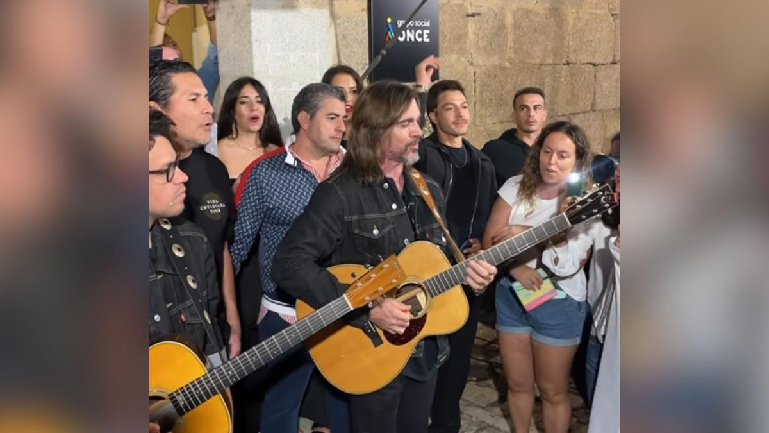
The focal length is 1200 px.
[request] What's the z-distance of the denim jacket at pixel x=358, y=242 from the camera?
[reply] Approx. 342 cm.
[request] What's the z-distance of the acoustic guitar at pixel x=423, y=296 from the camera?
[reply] Approx. 348 cm.
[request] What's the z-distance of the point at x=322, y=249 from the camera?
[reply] Approx. 342 cm.
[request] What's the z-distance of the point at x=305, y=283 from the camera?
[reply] Approx. 339 cm.
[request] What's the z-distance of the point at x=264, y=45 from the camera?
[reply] Approx. 346 cm.
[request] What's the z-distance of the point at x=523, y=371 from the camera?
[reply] Approx. 365 cm.
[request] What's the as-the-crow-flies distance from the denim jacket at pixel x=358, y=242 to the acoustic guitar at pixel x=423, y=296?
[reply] Approx. 25 cm.
